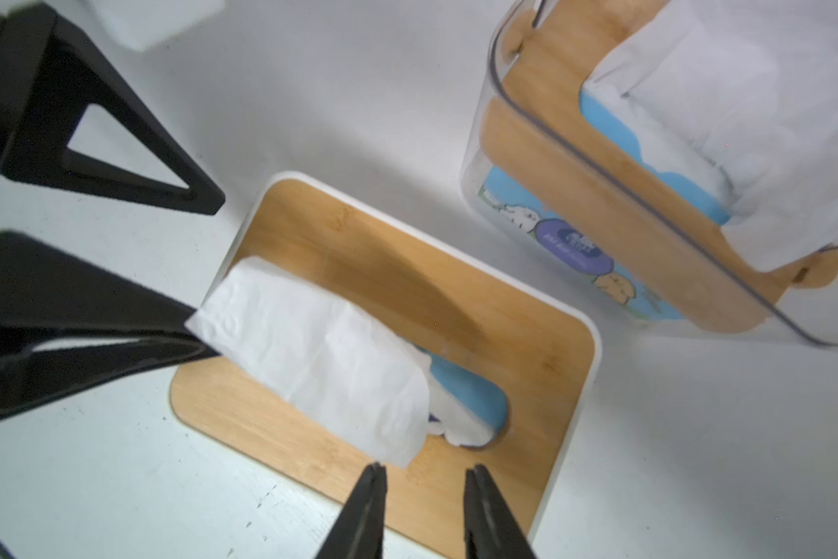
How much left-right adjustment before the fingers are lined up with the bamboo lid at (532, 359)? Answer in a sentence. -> With respect to the gripper tips, the lateral displacement of the bamboo lid at (532, 359) is 5 cm to the right.
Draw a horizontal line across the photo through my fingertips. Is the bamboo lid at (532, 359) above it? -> Yes.
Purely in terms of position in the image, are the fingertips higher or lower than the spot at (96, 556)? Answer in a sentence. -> The fingertips are higher in the image.
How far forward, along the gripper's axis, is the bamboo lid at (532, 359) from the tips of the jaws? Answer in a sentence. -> Along where the gripper points, the separation between its tips and the bamboo lid at (532, 359) is 6 cm.
